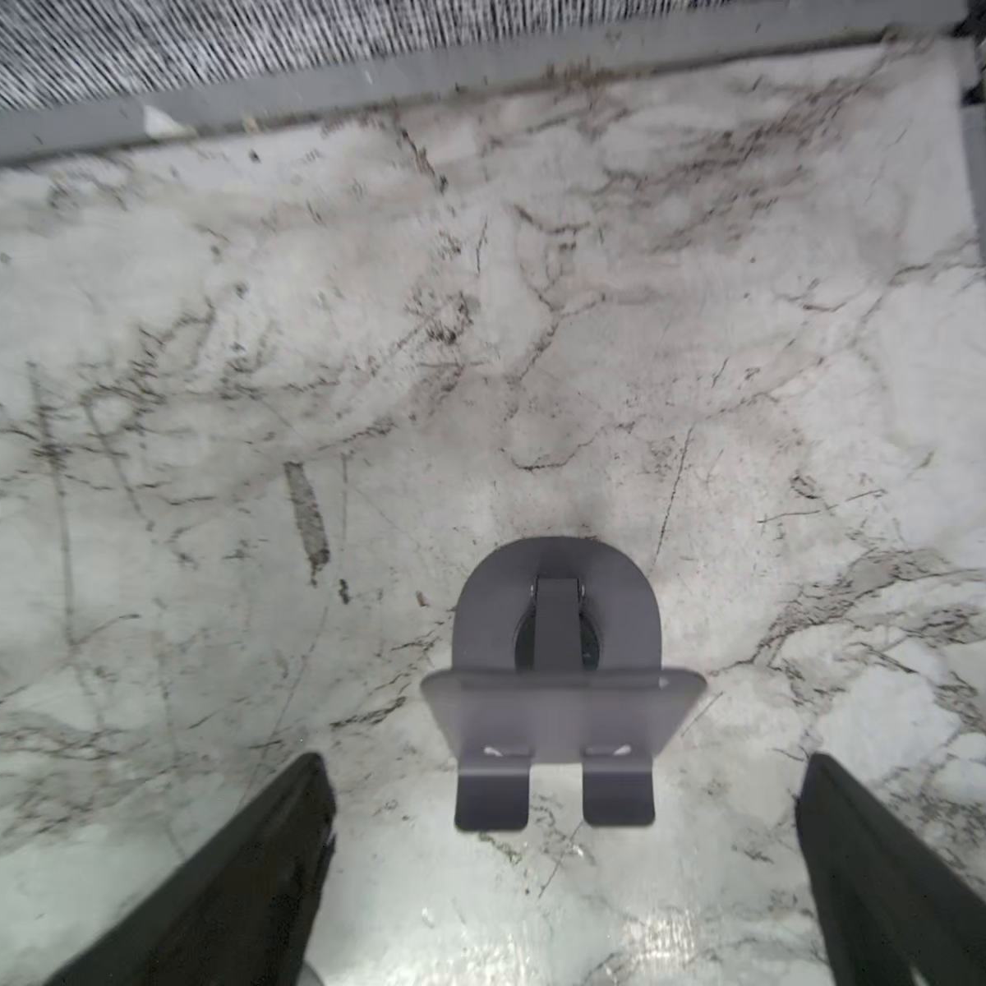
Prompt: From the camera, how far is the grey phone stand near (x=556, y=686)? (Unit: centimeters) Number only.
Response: 11.1

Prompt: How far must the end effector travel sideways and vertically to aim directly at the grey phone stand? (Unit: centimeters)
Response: 0.4 left, 0.4 up

